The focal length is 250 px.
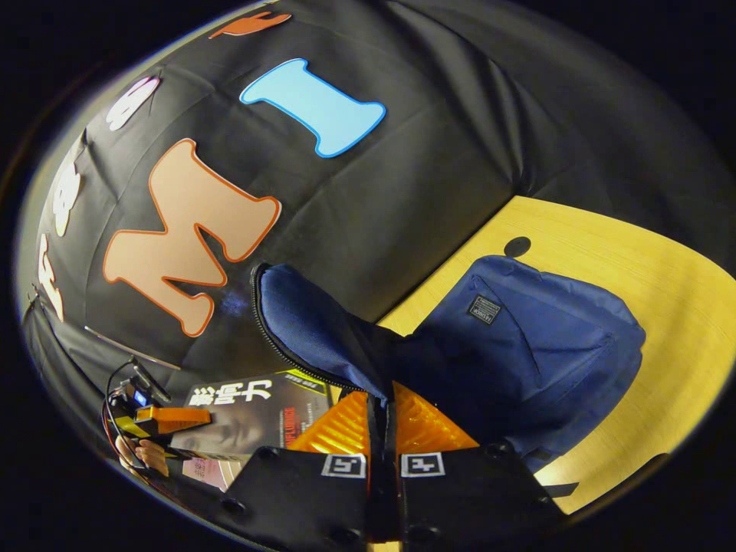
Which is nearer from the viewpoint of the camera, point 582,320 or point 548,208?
point 582,320

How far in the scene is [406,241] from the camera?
0.477m

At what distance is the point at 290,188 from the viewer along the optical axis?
1.269 ft

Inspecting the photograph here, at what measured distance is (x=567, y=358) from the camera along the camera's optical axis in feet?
0.535

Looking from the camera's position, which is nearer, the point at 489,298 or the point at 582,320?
the point at 582,320

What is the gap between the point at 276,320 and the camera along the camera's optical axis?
0.381ft

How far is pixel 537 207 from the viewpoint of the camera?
0.398 m

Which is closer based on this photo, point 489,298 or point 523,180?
point 489,298

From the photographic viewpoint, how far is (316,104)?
339 millimetres

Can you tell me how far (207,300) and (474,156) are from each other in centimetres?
63.5

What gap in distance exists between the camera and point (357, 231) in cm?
44.6

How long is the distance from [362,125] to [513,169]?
0.346m

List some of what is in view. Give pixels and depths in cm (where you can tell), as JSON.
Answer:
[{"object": "blue schoolbag", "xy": [547, 344], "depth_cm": 19.0}, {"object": "dark-covered book", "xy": [254, 410]}]

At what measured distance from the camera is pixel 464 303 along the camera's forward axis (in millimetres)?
297

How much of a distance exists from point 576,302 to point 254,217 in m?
0.487

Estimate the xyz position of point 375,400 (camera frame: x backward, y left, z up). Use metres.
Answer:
(-0.110, -0.003, -0.072)

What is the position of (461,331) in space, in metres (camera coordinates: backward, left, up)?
(-0.276, -0.113, -0.077)

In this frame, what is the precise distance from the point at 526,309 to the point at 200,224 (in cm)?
51.8
